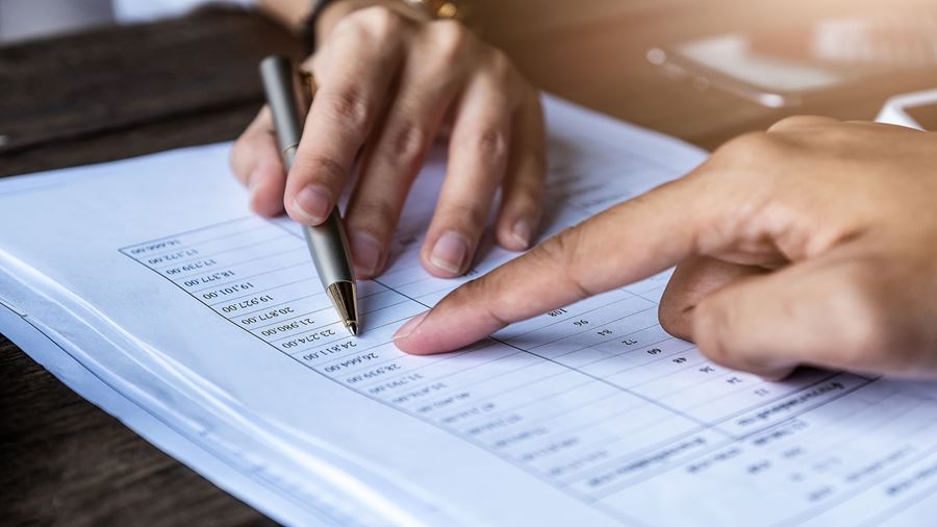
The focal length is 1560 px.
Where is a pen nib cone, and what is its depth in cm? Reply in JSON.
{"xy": [346, 303], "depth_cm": 60.5}
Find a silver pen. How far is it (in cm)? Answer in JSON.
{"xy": [333, 226], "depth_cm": 65.5}
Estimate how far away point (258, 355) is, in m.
0.57
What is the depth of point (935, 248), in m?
0.54
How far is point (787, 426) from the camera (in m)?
0.54
